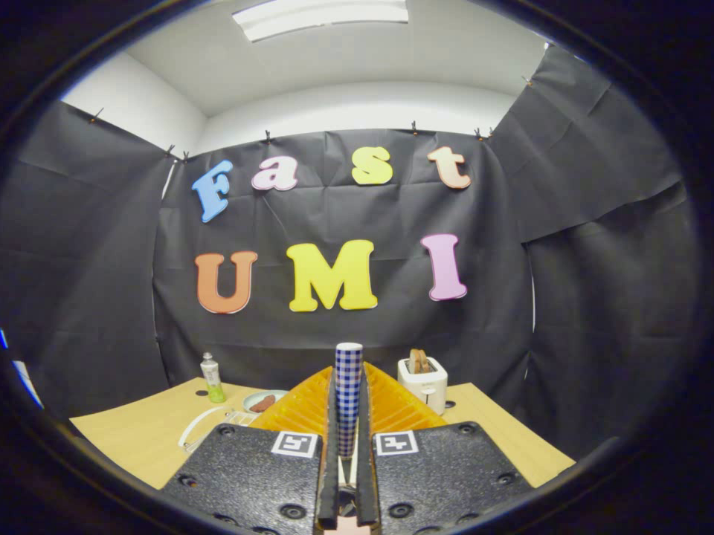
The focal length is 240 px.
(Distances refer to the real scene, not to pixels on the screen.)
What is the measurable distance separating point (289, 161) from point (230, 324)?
0.91m

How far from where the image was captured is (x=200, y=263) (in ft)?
3.06

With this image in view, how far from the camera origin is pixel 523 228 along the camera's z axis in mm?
936

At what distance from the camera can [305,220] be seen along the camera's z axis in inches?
38.70

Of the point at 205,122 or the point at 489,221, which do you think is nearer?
the point at 489,221

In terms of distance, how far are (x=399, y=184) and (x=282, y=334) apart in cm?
90.7

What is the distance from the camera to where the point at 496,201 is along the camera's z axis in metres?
1.02

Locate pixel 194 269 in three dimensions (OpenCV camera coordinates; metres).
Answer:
(-0.759, 0.004, 0.937)

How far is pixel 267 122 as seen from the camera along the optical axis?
4.375 feet

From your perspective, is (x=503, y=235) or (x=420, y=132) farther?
(x=420, y=132)

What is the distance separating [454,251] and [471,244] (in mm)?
103

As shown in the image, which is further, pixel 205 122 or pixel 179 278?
pixel 205 122

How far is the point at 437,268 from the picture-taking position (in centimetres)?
95.6

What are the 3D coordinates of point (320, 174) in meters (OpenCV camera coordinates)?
(-0.167, -0.498, 1.028)

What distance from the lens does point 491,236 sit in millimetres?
989

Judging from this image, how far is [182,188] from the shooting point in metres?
0.99

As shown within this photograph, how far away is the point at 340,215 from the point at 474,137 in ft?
3.35
